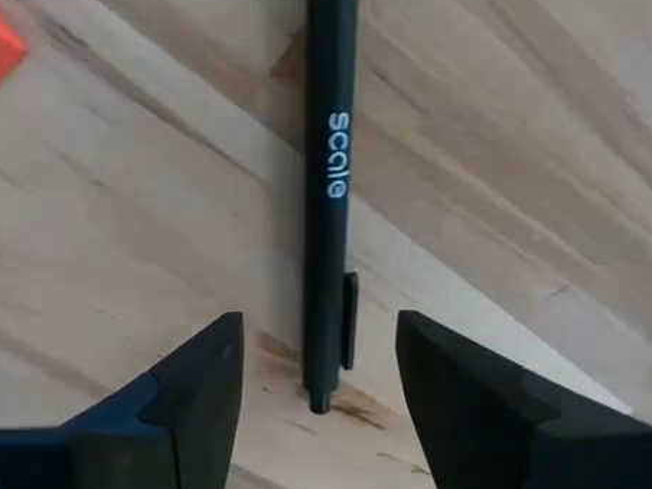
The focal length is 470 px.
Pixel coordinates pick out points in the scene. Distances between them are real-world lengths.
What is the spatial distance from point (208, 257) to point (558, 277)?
91mm

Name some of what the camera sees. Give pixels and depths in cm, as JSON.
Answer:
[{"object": "black pen", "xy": [326, 192], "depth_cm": 10.4}]

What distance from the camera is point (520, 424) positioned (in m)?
0.063

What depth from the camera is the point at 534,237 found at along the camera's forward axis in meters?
0.122

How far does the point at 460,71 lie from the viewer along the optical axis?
10.3 cm

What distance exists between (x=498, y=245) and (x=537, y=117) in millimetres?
32

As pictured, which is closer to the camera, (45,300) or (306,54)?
(306,54)

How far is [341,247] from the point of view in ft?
0.366

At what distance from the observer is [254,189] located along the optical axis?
0.362 feet

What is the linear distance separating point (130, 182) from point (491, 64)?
3.32 inches

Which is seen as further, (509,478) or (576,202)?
(576,202)

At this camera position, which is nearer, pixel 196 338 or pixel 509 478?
pixel 509 478

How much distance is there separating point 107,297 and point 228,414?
5.5cm

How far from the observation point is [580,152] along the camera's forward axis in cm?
11.3

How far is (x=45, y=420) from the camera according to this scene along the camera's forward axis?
0.442ft

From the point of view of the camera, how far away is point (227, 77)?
0.099 m

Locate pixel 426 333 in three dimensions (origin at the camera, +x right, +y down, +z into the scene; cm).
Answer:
(1.9, 1.8, 9.4)

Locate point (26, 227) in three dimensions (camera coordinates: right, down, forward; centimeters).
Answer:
(-7.4, -0.4, 10.9)
